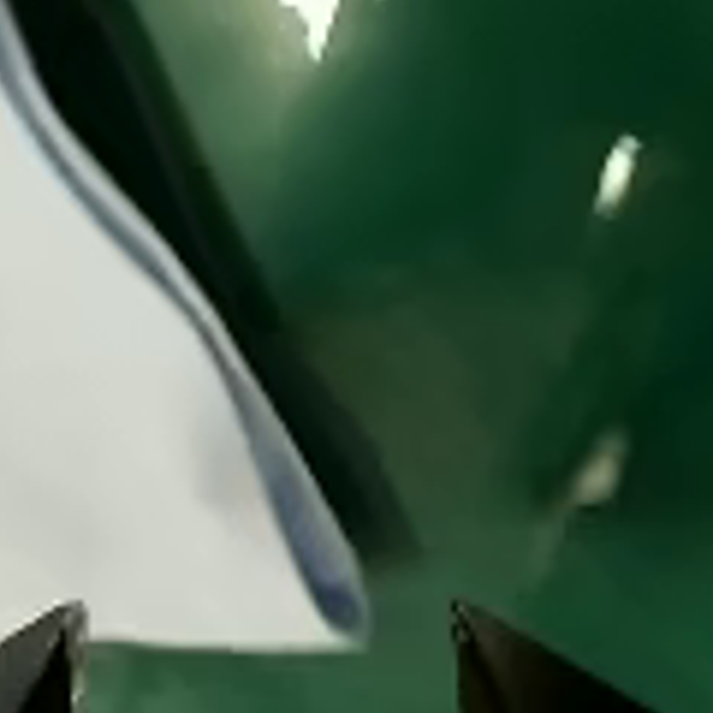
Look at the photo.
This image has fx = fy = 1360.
depth reading for the surface at (300, 377):
17 centimeters
true distance the surface at (282, 347) to the surface at (632, 20):
6 centimeters
lens-to-surface at (311, 555) distance:
18 centimeters
depth at the surface at (80, 127):
16 centimeters
lens-to-surface at (620, 32) distance:
14 centimeters
the surface at (549, 92) distance to camera:
15 centimeters
the surface at (282, 347) range from camera:
17 centimeters
